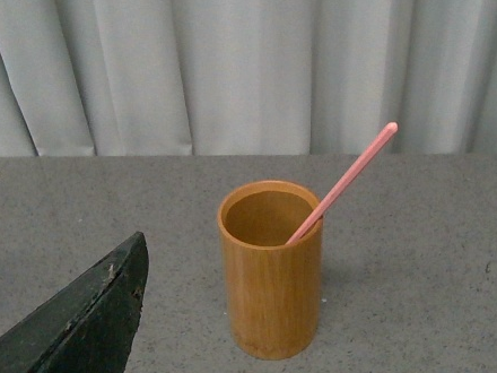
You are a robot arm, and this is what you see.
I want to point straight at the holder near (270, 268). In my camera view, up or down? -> down
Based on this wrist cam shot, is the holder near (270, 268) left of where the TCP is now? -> Yes
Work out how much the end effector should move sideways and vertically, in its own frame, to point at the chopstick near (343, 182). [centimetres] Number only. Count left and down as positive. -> -3.2, 11.1
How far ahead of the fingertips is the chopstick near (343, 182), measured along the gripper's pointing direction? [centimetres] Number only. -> 18.2
